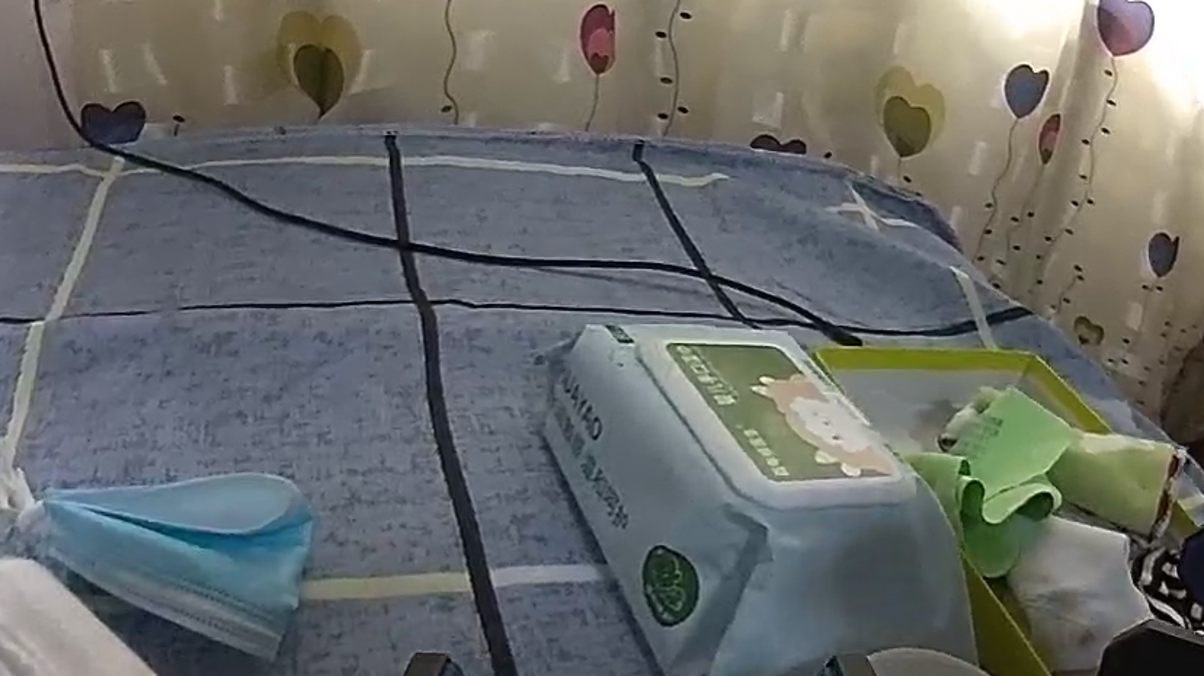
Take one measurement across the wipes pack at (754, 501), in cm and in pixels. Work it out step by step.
True size ≈ 9.9 cm
Edge pixels: (608, 573), (885, 438)
Size in pixels = √((885 − 608)² + (573 − 438)²) = 308 px
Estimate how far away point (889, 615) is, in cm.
25.0
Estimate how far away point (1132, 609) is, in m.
0.274
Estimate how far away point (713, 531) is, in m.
0.249
